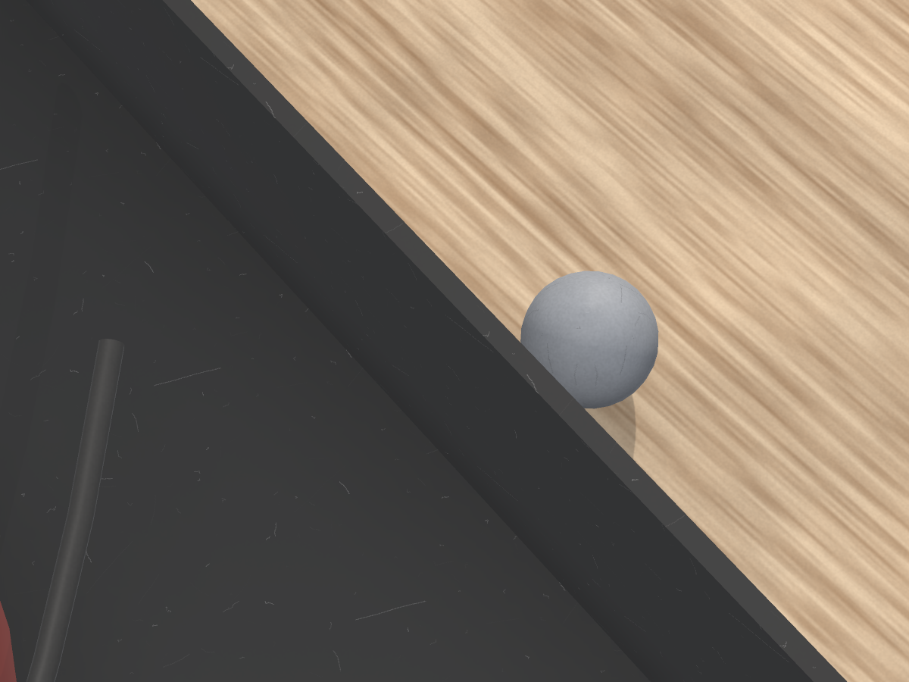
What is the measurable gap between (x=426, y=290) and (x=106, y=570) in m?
0.143

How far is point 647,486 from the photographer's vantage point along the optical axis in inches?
15.69

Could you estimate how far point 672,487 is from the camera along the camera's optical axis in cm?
52.5

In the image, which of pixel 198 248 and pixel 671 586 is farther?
pixel 198 248

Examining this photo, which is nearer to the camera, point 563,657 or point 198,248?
point 563,657

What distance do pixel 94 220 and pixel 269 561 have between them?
110 mm

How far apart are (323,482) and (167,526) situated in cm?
4.0

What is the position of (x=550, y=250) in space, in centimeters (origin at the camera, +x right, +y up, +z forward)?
(2.5, 2.4, 55.6)

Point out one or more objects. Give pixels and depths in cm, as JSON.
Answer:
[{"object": "ball", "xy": [592, 336], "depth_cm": 50.8}]

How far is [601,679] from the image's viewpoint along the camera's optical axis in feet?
1.652

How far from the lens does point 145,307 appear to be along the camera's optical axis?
21.86 inches

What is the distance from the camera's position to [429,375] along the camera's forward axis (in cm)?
48.1

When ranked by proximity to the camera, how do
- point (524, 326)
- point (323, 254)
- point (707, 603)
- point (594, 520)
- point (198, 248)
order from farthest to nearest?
1. point (198, 248)
2. point (524, 326)
3. point (323, 254)
4. point (594, 520)
5. point (707, 603)

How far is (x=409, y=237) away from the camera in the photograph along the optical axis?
42.5cm

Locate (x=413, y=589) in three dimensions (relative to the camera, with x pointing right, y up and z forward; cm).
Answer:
(-1.0, -6.1, 51.7)

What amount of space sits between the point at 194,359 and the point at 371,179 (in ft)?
0.227

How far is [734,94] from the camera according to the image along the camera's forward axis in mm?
571

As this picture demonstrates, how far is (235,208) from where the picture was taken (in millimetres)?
542
